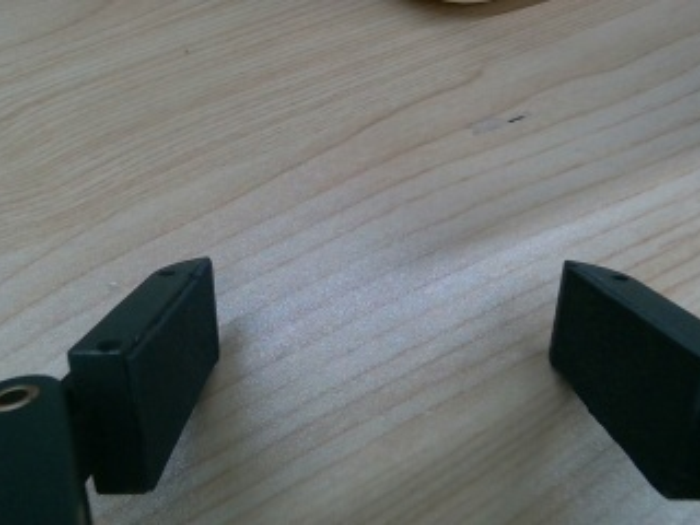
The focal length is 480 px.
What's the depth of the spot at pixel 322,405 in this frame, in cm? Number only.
9.9
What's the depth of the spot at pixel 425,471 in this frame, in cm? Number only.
9.3
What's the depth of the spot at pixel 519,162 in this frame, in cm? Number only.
13.1
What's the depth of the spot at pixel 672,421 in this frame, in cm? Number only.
6.4
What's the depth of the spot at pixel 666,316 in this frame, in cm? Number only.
6.9
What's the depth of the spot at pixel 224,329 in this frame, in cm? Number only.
10.7
